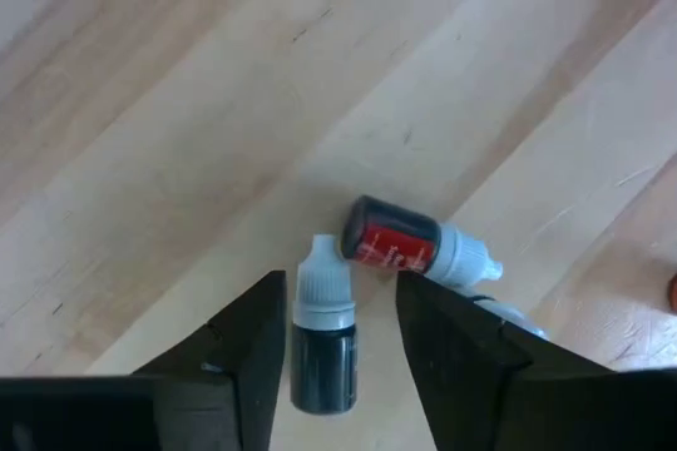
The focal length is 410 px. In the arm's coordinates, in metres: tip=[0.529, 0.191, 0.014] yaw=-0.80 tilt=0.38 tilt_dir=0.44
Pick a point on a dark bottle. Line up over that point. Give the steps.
Dark bottle: at (324, 345)
Where the gripper would land: (347, 292)
Error right in the image ≈ -0.008 m
Error up in the image ≈ -0.014 m
Image right, in the arm's axes = (cos(yaw), sin(yaw)) = (cos(-0.80), sin(-0.80)) = (0.697, -0.717)
Image up, in the arm's axes = (-sin(yaw), cos(yaw)) = (0.717, 0.697)
Move = error right × image right + error up × image up = -0.008 × (0.697, -0.717) + (-0.014) × (0.717, 0.697) = (-0.016, -0.004) m
Target = tip + move = (0.529, 0.191) + (-0.016, -0.004) = (0.513, 0.187) m
Distance to move = √((-0.016)² + (-0.004)²) = 0.016 m
Lined up before the move (within 0.02 m)? 0.016 < 0.02, so yes
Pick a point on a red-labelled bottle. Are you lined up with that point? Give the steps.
Red-labelled bottle: at (395, 238)
Where the gripper would land: (347, 292)
Error right in the image ≈ 0.012 m
Error up in the image ≈ 0.015 m
Image right, in the arm's axes = (cos(yaw), sin(yaw)) = (cos(-0.80), sin(-0.80)) = (0.697, -0.717)
Image up, in the arm's axes = (-sin(yaw), cos(yaw)) = (0.717, 0.697)
Move = error right × image right + error up × image up = 0.012 × (0.697, -0.717) + 0.015 × (0.717, 0.697) = (0.019, 0.002) m
Target = tip + move = (0.529, 0.191) + (0.019, 0.002) = (0.548, 0.193) m
Distance to move = √(0.019² + 0.002²) = 0.019 m
Lined up (within 0.02 m)? 0.019 < 0.02, so yes
